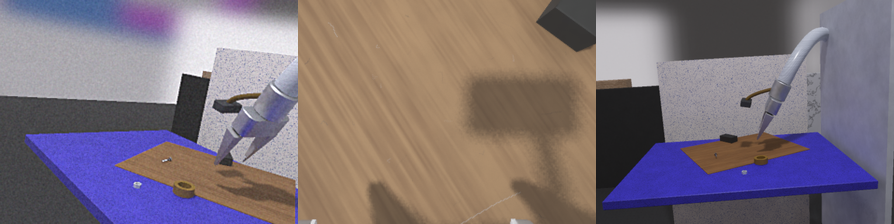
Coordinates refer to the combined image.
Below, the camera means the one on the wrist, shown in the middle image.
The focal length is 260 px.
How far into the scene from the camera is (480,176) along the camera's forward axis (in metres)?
0.194

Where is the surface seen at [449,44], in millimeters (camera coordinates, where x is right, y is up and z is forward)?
(1, 53, 196)

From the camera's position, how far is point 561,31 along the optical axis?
0.670ft

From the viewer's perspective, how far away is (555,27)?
20.5 centimetres

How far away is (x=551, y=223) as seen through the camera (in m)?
0.202

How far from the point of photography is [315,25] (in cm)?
17.5

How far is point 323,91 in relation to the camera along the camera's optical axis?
0.571 ft

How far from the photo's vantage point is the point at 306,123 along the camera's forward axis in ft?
0.559

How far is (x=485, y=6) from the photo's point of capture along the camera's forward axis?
20.5 centimetres

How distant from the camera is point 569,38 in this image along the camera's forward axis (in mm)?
207
